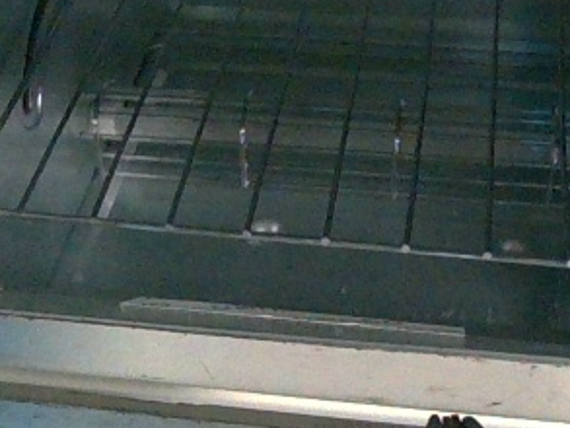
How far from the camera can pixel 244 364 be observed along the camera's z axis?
0.458 ft

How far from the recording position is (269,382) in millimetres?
139

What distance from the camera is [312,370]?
0.138m

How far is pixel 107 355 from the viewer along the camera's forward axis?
5.62 inches

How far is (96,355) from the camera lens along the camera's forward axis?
5.63 inches

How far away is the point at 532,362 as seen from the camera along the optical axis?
0.433 feet

